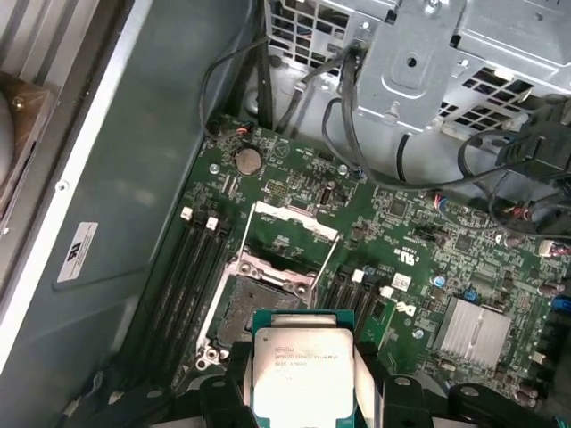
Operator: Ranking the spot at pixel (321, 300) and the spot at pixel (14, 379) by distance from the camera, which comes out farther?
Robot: The spot at pixel (321, 300)
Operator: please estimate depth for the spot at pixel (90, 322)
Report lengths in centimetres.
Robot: 21.3 cm
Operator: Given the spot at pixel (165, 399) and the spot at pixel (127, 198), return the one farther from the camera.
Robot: The spot at pixel (127, 198)
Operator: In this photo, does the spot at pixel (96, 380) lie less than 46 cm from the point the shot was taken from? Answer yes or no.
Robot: Yes
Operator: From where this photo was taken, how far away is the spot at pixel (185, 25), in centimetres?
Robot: 18.4 cm
